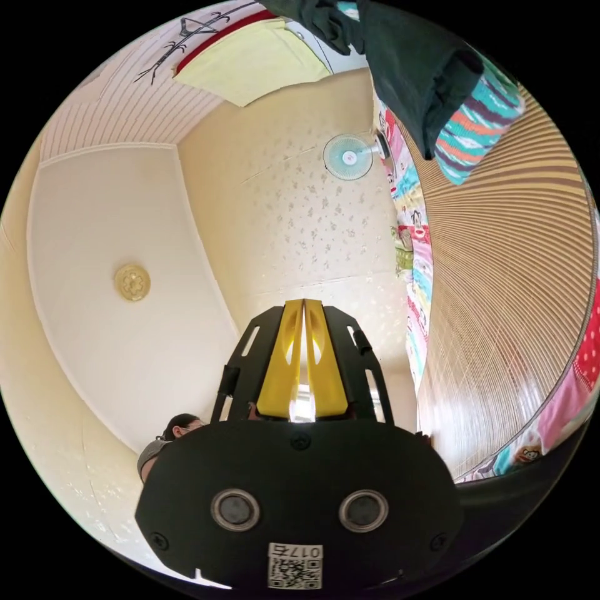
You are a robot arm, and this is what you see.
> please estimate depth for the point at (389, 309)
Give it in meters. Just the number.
1.59
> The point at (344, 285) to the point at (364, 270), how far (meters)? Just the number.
0.25
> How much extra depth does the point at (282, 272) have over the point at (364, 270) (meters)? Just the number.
0.37
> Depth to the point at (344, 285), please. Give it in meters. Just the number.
1.68
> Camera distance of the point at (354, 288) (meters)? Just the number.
1.64
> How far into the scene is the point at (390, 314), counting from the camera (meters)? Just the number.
1.61
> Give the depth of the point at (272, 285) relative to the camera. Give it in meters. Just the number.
2.03
